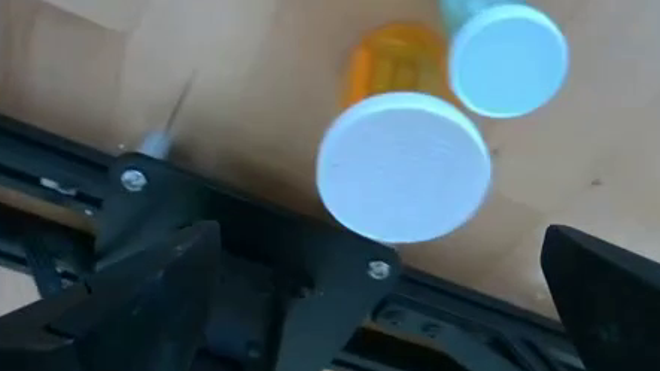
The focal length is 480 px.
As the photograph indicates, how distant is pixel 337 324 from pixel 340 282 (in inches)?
1.06

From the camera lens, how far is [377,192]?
13.1cm

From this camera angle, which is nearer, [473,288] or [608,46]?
[608,46]

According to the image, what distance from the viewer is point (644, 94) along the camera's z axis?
17.6 cm

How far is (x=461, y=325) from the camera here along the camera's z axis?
0.232m

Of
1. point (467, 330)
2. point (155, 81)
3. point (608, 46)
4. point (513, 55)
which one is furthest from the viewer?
point (467, 330)

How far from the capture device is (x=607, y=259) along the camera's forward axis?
8.4cm

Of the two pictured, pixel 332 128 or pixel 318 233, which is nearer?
pixel 332 128

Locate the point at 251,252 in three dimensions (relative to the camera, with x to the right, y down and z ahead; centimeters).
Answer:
(-3.4, 2.9, 21.0)

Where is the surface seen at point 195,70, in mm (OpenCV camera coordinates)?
(-52, -45, 186)

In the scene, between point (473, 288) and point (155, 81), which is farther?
point (473, 288)

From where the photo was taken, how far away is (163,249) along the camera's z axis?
91 millimetres

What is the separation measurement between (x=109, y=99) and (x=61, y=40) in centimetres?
2.7

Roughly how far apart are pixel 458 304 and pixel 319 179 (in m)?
0.145

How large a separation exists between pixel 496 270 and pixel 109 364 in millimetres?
209

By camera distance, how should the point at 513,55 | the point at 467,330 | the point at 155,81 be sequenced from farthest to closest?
the point at 467,330, the point at 155,81, the point at 513,55

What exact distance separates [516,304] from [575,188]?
0.261ft

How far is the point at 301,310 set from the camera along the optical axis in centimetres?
22.6

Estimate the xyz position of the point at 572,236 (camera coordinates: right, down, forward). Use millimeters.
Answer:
(49, 10, 96)

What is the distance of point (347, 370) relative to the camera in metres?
0.270

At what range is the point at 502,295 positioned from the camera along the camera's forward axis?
0.252 metres

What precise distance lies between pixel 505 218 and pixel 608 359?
140mm

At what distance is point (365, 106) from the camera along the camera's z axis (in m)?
0.120
